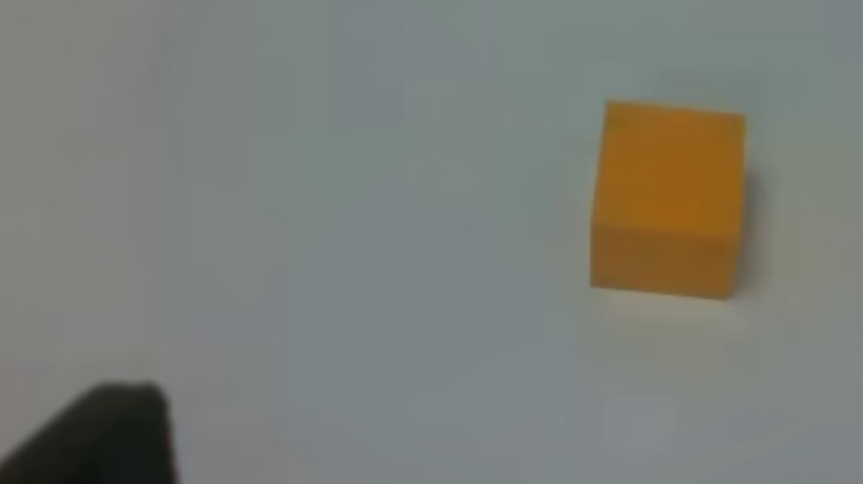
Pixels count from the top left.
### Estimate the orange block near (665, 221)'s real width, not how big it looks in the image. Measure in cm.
About 4.0 cm.

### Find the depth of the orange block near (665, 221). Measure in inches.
13.9 in, roughly.

